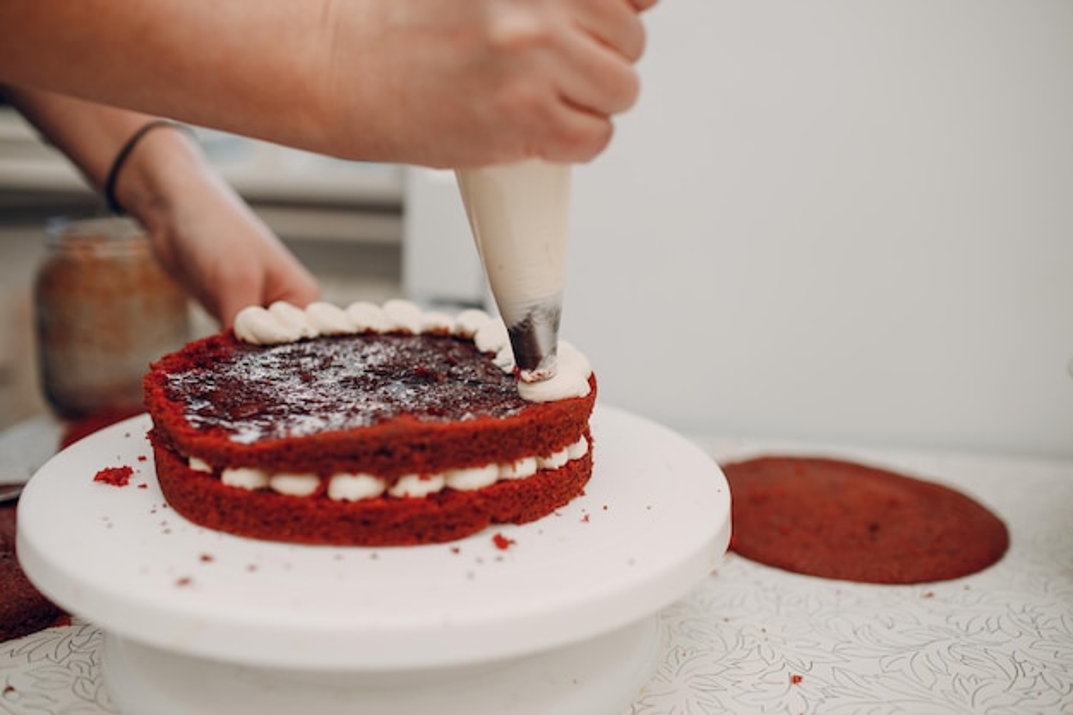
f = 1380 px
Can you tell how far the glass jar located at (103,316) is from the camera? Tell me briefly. Roughly 87.6 centimetres.
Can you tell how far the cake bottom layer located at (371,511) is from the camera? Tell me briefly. Roughly 51.5 centimetres.
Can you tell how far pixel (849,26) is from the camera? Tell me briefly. Roughly 80.1 centimetres.
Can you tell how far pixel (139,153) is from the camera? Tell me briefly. Roughly 78.5 centimetres.
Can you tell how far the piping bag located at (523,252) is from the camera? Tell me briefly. Roughly 53.3 centimetres.
